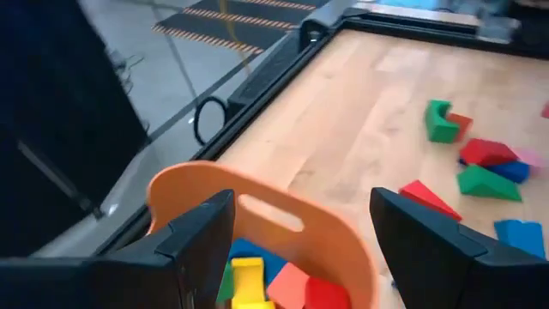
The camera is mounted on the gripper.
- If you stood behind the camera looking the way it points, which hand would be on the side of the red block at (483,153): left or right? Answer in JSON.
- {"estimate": "right"}
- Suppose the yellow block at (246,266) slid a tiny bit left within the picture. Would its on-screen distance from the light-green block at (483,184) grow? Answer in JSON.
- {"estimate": "yes"}
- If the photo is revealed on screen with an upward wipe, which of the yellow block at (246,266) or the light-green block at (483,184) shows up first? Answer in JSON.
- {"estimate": "the yellow block"}
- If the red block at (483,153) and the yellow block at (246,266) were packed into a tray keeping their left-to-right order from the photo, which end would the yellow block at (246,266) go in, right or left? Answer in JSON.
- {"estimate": "left"}
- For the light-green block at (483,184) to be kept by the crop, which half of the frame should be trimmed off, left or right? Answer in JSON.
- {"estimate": "left"}
